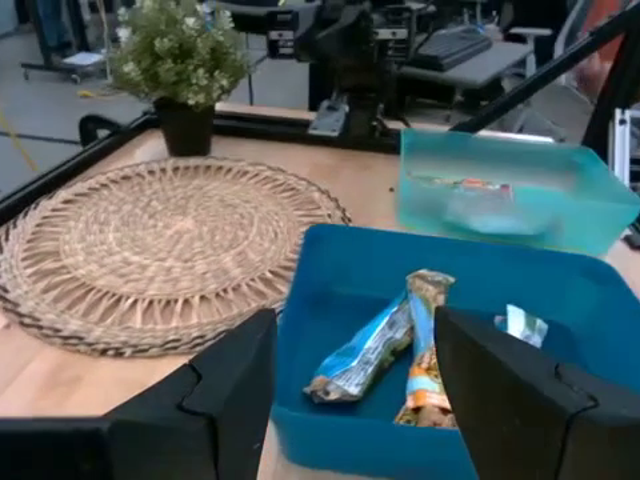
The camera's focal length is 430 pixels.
<question>How far does the camera sit from the tan-and-silver bars located at (424,364) (centimeters)? Leave out the unit.</question>
<answer>29.1</answer>
<question>In this picture, how far from the camera is point (444,203) (centimeters)? Leave out the unit.</question>
<answer>49.0</answer>
<question>Tell which is farther away: point (72,318) or point (52,174).</question>
<answer>point (52,174)</answer>
<question>Say how much deeper point (222,99) sits than point (72,268). (Unit: centimeters) Leave out the unit.</question>
<answer>17.0</answer>
